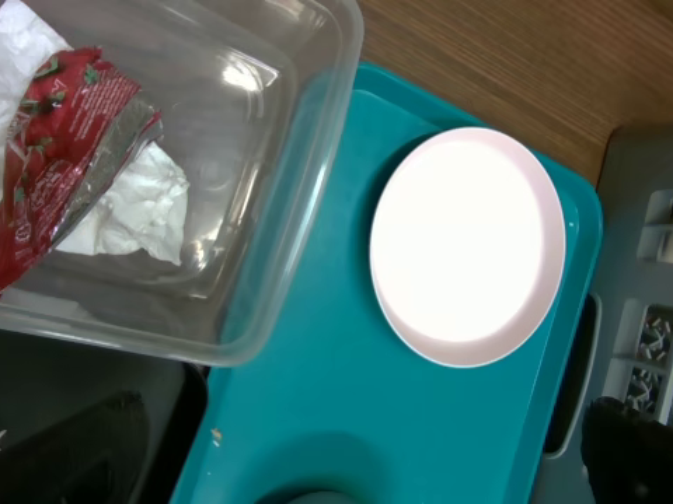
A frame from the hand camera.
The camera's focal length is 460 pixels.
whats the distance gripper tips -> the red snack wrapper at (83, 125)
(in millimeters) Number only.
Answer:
200
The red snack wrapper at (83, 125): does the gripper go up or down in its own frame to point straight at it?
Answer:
up
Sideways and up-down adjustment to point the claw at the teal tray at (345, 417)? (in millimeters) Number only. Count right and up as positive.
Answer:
-17, -191
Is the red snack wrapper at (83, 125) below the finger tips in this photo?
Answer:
no
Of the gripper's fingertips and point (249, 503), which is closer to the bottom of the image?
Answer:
point (249, 503)
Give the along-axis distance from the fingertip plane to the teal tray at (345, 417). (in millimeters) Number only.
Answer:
184
